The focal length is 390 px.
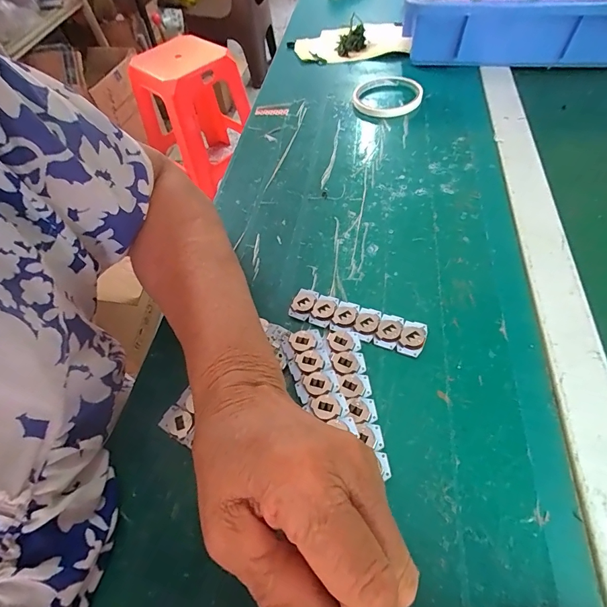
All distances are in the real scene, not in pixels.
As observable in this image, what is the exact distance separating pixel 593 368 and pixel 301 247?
0.25 meters

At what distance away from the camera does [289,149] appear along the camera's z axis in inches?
18.49

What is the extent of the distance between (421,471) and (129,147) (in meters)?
0.30

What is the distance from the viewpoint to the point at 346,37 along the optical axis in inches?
23.51

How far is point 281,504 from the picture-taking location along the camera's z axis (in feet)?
0.46

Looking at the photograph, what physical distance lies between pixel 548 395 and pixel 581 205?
463 millimetres

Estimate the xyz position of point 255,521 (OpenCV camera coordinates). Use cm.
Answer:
(-2.0, 8.9, 15.7)

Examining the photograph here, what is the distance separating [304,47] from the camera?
0.63 meters

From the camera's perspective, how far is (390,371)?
0.922ft

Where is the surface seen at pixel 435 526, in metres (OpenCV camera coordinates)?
(0.076, 0.128, 0.223)

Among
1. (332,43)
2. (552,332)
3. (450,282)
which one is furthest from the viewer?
(332,43)

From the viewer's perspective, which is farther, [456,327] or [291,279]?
[291,279]

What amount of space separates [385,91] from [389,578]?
0.56m

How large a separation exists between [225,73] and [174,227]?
1352 millimetres

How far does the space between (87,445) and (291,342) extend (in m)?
0.15

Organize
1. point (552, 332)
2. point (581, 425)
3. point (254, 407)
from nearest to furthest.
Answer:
point (254, 407), point (581, 425), point (552, 332)

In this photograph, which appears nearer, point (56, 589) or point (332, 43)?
point (56, 589)

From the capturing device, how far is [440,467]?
24.0cm

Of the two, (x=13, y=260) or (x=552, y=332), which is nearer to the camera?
(x=13, y=260)

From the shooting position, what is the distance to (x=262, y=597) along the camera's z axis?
0.482 feet

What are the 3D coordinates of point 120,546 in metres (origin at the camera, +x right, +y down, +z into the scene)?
(-0.109, 0.145, 0.230)

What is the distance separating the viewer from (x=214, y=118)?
1797mm

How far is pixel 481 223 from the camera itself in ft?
1.19
